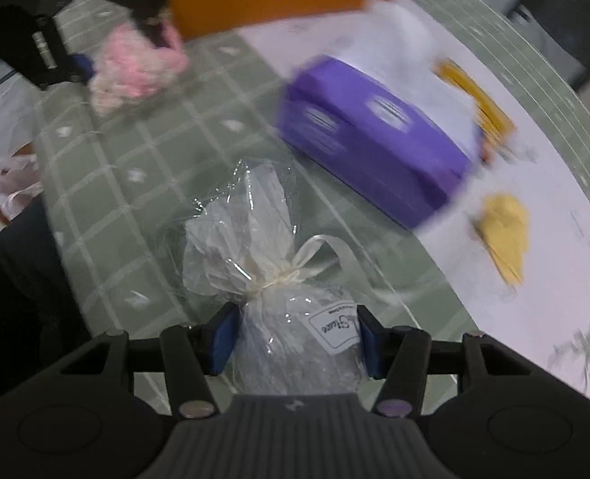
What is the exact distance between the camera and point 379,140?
0.224 meters

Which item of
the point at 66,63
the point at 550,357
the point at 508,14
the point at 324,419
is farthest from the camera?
the point at 508,14

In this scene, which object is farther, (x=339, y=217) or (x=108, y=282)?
(x=339, y=217)

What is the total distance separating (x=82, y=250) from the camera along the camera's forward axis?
23.2 centimetres

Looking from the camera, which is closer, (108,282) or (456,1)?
(108,282)

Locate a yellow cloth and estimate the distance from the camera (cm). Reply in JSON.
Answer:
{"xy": [504, 226], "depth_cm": 29.8}

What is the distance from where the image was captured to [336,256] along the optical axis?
0.864 feet

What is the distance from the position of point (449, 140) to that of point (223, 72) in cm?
23.1

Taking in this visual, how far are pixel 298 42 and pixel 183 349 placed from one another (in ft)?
1.203

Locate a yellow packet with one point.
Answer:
[476,105]

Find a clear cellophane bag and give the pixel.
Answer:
[257,244]

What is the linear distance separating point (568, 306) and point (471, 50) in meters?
0.384

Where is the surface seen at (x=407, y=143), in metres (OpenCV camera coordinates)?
(0.077, -0.066, 0.216)

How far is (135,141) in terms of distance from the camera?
10.69 inches

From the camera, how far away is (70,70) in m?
0.189

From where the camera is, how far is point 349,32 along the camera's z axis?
36.1 cm

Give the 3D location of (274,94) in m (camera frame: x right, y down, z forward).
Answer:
(-0.021, -0.142, 0.310)

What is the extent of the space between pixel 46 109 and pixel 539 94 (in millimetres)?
684

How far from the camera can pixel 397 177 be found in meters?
0.237

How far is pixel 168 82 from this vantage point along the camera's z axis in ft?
0.730
